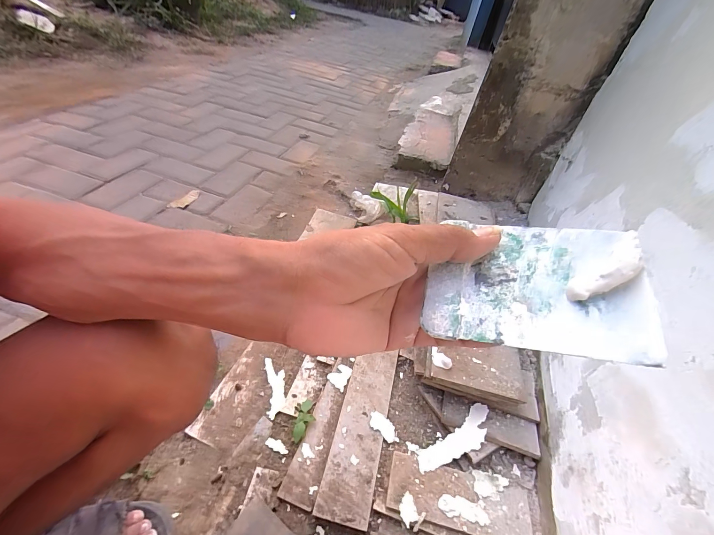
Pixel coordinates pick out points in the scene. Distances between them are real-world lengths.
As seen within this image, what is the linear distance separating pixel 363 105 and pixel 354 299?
6.161 feet

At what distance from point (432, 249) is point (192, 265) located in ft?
0.423

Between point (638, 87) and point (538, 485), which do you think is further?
point (638, 87)

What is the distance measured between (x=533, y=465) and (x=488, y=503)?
10.4cm

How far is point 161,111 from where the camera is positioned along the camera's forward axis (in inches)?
55.62

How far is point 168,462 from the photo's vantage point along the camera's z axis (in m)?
0.487

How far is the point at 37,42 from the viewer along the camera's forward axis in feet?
5.637

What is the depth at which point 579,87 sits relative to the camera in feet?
2.467

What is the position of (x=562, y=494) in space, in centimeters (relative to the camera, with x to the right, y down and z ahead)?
(27.1, 30.1, 42.4)

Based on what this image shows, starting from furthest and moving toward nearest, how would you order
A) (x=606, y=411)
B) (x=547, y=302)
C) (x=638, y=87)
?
(x=638, y=87) → (x=606, y=411) → (x=547, y=302)

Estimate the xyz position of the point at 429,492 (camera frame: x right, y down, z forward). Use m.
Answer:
(0.102, 0.316, 0.450)

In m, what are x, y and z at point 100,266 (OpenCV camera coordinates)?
(-0.152, -0.001, 0.190)

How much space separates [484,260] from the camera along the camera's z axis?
18.5 cm

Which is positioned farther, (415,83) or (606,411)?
(415,83)

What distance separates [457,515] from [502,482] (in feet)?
0.291

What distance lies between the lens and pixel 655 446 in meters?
0.318

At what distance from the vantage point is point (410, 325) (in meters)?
0.188

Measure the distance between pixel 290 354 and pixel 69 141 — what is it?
117.5cm

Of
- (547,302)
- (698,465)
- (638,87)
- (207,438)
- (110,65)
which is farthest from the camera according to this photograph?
(110,65)

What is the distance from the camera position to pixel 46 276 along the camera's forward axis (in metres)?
0.197

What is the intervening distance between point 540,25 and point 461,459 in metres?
0.892

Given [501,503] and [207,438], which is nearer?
[501,503]

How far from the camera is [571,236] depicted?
0.598 ft
